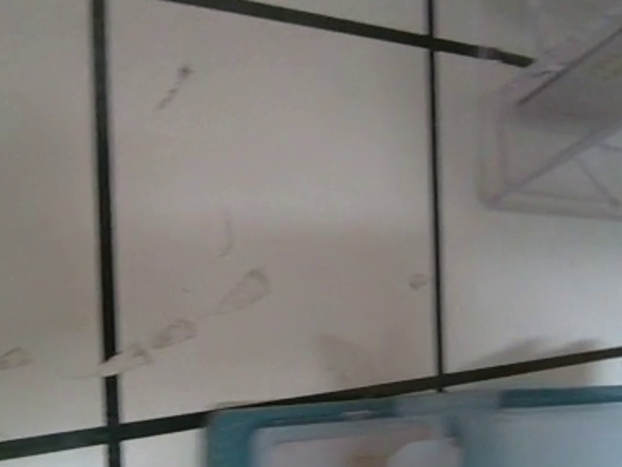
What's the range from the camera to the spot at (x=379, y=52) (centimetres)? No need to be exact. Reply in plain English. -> The spot at (x=379, y=52) sits 19 cm from the camera.
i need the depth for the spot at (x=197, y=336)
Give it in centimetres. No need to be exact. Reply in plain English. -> The range from the camera to the spot at (x=197, y=336) is 15 cm.
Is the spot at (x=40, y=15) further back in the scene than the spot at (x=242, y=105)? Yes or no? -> No
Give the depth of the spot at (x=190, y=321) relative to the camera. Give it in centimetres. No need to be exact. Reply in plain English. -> The spot at (x=190, y=321) is at a depth of 15 cm.
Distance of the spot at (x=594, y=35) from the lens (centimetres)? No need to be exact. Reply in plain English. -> The distance from the camera to the spot at (x=594, y=35) is 19 cm.
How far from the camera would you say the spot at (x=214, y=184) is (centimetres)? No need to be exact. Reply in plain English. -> The spot at (x=214, y=184) has a depth from the camera of 16 cm.
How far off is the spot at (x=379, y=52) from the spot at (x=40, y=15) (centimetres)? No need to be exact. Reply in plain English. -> The direct distance between the spot at (x=40, y=15) and the spot at (x=379, y=52) works out to 9 cm.
